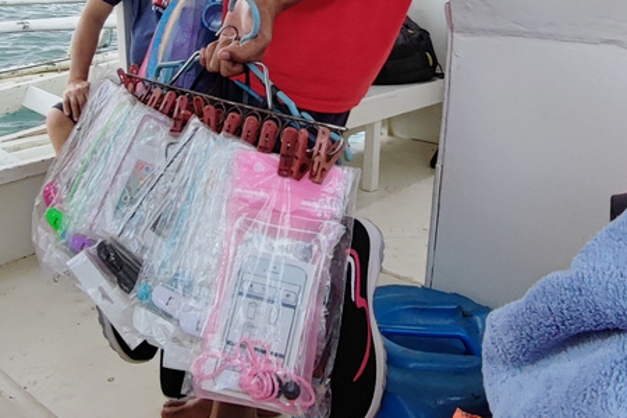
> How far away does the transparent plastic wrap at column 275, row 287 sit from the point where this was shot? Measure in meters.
0.892 m
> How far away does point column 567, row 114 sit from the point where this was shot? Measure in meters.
0.997 m
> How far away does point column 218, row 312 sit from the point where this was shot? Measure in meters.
0.899 m
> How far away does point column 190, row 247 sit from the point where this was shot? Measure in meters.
0.960 m
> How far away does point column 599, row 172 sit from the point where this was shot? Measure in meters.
0.975 m
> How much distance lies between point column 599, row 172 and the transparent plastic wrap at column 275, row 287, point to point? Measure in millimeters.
452 mm
